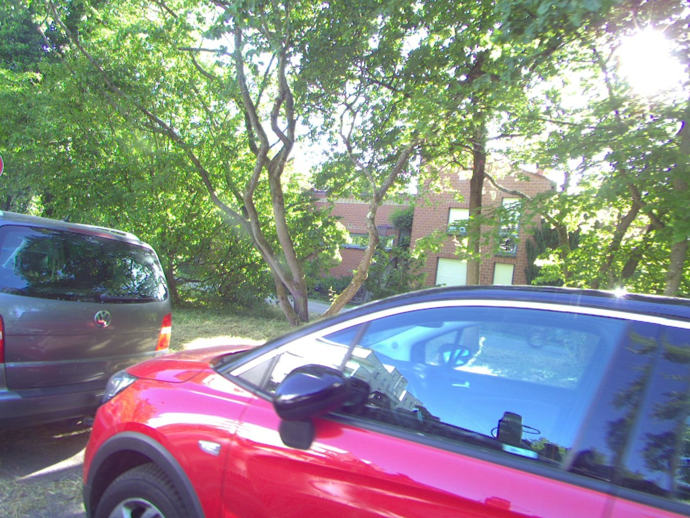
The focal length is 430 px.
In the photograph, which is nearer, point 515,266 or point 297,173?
point 297,173

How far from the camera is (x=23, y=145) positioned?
6.90 metres

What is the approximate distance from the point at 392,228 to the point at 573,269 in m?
14.8

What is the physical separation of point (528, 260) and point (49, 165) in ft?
54.4

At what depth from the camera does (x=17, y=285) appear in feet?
8.39

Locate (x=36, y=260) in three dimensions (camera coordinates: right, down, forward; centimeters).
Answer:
(-201, 0, 270)

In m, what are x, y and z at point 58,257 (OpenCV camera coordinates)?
(-1.94, -0.01, 2.81)

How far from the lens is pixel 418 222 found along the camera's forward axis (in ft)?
67.2

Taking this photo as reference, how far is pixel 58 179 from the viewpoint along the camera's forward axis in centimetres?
747

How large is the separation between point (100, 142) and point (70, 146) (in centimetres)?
107

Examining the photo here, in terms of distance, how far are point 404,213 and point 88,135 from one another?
14943 millimetres

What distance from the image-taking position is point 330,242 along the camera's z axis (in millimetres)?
10853

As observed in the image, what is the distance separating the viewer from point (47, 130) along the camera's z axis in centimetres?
691

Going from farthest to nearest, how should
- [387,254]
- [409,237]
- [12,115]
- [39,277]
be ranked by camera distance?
[409,237], [387,254], [12,115], [39,277]

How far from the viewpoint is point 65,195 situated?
821cm

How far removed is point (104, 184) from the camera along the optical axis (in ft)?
27.7

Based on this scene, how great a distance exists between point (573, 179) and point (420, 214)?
15.8 meters

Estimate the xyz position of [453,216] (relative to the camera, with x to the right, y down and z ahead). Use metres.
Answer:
(4.99, -1.89, 19.90)

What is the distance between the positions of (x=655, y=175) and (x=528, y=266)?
15.0 m

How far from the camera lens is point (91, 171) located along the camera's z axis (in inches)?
307

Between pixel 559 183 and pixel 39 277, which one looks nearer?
pixel 39 277

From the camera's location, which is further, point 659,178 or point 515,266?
point 515,266

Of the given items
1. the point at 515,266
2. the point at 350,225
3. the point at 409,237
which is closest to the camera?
the point at 515,266
